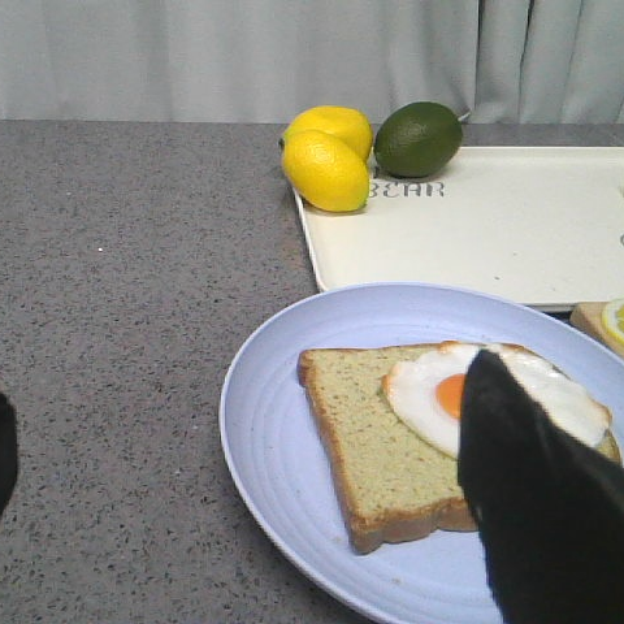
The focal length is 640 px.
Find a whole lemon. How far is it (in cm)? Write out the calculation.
Location: (321, 165)
Edge pixels: (288, 137), (362, 205)
Size in the image = sqrt((362 - 288)^2 + (205 - 137)^2) = 100 px
True size ≈ 8.5 cm
Distance from the camera = focal length * true size / size in the image = 640 * 8.5 / 100 = 54.4 cm
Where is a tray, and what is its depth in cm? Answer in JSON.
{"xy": [532, 226], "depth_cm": 53.0}
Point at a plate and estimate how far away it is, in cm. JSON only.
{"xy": [428, 581], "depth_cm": 26.7}
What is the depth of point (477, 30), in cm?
68.5
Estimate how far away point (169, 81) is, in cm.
69.0
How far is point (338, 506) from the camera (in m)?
0.295
